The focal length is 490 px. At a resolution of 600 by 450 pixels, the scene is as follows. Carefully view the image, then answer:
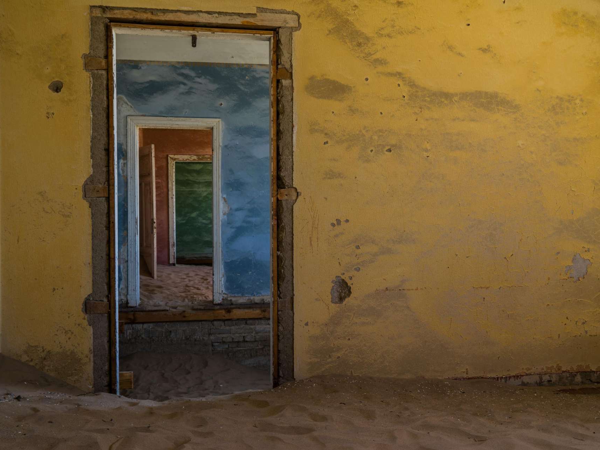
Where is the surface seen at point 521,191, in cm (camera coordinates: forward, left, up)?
(339, -155, 24)

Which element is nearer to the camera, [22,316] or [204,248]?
[22,316]

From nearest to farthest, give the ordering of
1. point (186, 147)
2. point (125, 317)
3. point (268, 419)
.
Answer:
1. point (268, 419)
2. point (125, 317)
3. point (186, 147)

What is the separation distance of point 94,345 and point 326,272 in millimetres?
1528

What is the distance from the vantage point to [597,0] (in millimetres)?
3430

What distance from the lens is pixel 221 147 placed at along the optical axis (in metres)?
5.86

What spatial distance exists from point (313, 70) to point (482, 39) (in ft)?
3.92

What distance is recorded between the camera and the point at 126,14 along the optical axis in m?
3.01

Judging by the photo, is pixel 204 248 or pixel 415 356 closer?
pixel 415 356

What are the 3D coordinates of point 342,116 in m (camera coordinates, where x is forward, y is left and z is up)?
(3.22, -0.28, 0.72)

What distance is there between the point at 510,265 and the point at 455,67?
142 centimetres

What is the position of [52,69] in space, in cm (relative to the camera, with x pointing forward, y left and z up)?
(299, 151, 95)

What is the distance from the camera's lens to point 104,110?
304 cm

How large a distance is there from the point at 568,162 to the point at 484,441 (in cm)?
212

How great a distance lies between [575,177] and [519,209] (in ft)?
1.63

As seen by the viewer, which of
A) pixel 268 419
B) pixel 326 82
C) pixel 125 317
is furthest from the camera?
pixel 125 317

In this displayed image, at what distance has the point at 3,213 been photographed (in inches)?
117

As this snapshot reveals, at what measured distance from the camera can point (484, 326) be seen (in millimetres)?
3360

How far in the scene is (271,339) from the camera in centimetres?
325

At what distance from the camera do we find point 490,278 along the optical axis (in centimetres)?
336

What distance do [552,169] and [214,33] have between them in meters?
2.50

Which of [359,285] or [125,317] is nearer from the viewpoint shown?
[359,285]

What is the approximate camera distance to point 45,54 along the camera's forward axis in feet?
9.79
